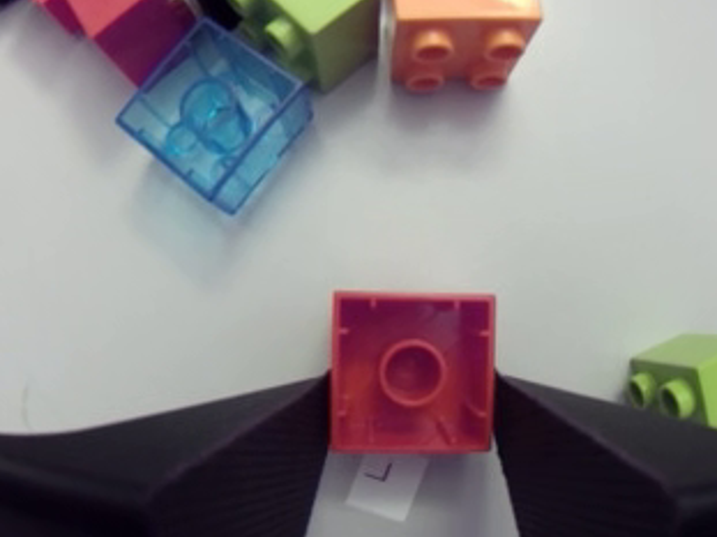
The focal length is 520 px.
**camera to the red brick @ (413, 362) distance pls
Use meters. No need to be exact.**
Approximately 0.10 meters.

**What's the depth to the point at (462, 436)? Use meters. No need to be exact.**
It's 0.09 meters away.

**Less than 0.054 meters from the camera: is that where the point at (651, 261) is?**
nope

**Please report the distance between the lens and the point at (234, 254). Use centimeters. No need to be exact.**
12 centimeters.

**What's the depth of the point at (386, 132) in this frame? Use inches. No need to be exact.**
The depth is 5 inches.

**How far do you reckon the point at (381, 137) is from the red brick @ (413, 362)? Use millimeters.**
It comes to 58 millimeters.

